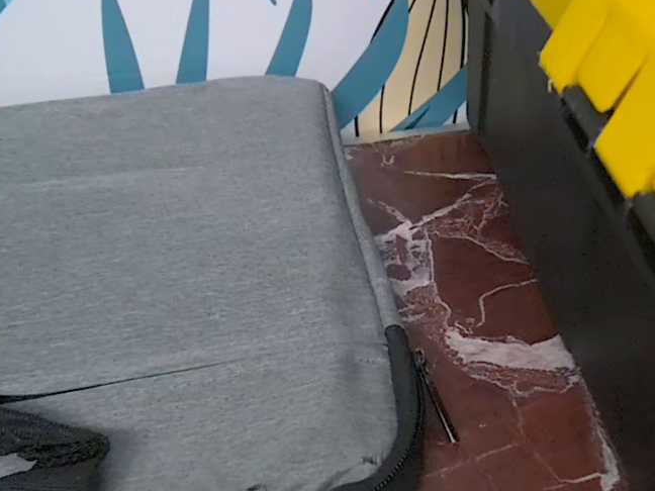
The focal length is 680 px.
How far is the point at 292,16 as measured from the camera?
1.496 feet

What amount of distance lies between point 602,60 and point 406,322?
0.16 meters

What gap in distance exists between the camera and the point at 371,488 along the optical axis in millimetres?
231

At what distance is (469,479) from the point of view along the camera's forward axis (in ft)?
0.84

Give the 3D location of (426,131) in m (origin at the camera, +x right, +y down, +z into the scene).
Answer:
(0.074, -0.074, 0.505)

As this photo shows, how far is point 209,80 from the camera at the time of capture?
0.46 metres

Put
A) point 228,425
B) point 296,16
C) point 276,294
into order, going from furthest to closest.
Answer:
point 296,16 > point 276,294 > point 228,425

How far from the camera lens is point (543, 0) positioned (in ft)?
0.81

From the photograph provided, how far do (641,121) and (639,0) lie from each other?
0.134ft

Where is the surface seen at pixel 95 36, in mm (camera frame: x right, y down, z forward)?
(-135, -113, 451)

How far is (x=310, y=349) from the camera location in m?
0.28

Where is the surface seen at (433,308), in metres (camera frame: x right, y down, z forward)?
(0.054, 0.030, 0.333)

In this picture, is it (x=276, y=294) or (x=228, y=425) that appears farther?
(x=276, y=294)

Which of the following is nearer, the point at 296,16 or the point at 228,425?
the point at 228,425

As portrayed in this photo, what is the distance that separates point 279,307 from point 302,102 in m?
0.17

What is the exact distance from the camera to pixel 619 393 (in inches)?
9.33

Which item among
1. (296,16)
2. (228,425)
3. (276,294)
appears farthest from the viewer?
(296,16)

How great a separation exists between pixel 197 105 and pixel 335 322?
19.8 cm

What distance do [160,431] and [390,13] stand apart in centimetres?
30.5

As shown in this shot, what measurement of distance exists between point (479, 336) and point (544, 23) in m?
0.13

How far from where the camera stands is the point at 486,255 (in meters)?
0.36

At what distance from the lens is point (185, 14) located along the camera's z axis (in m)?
0.45
